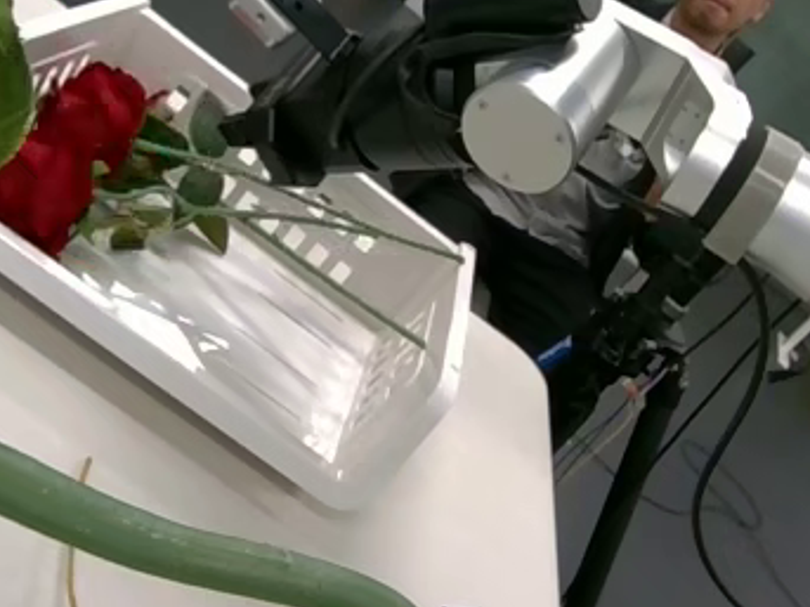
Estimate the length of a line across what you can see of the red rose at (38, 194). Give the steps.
Physical size ≈ 6.0 cm
Opposite edges: (15, 230), (69, 149)
Apparent size = √((69 − 15)² + (230 − 149)²) = 97 px
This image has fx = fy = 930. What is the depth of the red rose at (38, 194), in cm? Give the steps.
Depth = focal length × physical size ÷ apparent size = 930 × 6.0 ÷ 97 = 57.5 cm
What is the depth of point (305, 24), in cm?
55.5
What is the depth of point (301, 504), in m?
0.60
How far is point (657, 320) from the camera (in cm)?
113.1
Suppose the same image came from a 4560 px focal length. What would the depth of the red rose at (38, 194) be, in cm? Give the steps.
Depth = focal length × physical size ÷ apparent size = 4560 × 6.0 ÷ 97 = 282.1 cm
